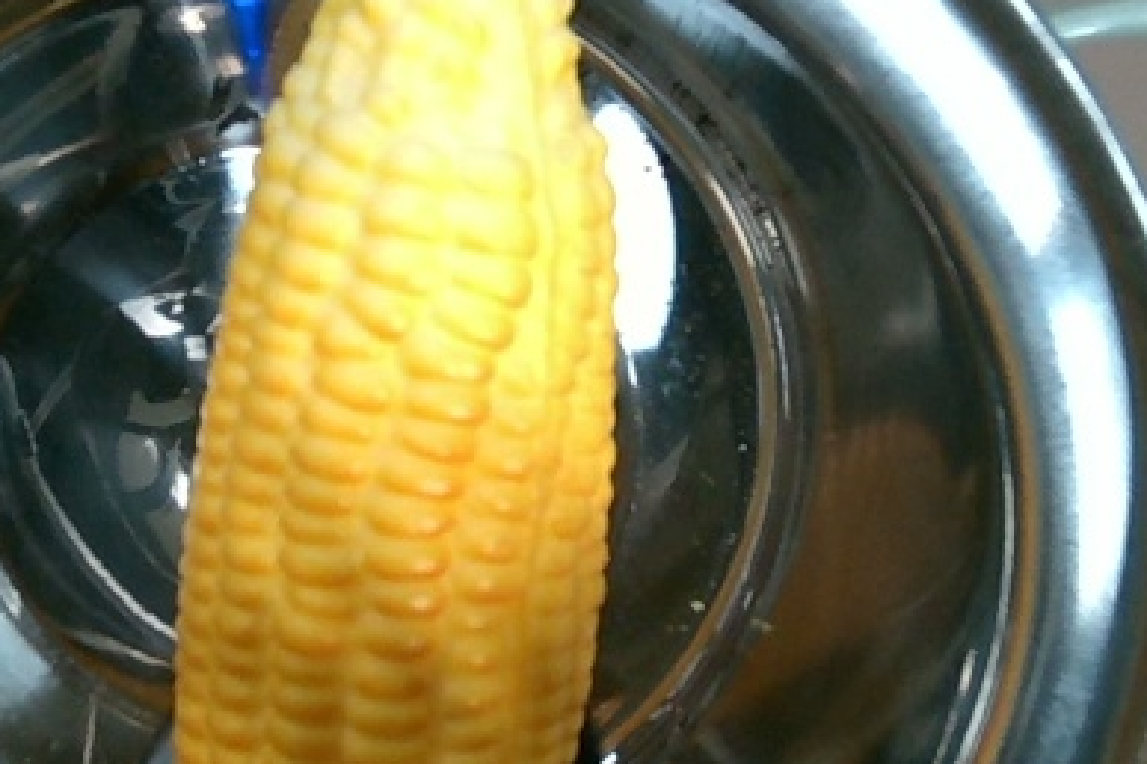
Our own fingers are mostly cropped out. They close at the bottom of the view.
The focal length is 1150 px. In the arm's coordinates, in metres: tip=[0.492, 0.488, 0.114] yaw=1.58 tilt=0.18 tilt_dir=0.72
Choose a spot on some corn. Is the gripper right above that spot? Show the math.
Corn: pixel (410, 362)
Where the gripper would land: (382, 753)
Offset right in the picture ≈ 0.003 m
Offset up in the picture ≈ 0.069 m
Picture right, in the arm's axes = (cos(yaw), sin(yaw)) = (cos(1.58), sin(1.58)) = (-0.009, 1.000)
Picture up, in the arm's axes = (-sin(yaw), cos(yaw)) = (-1.000, -0.009)
Move = offset right · picture right + offset up · picture up = 0.003 · (-0.009, 1.000) + 0.069 · (-1.000, -0.009) = (-0.069, 0.002) m
Target = tip + move = (0.492, 0.488) + (-0.069, 0.002) = (0.423, 0.490) m
Length of the move = √((-0.069)² + 0.002²) = 0.069 m
Lined up (within 0.02 m)? 0.069 ≥ 0.02, so no
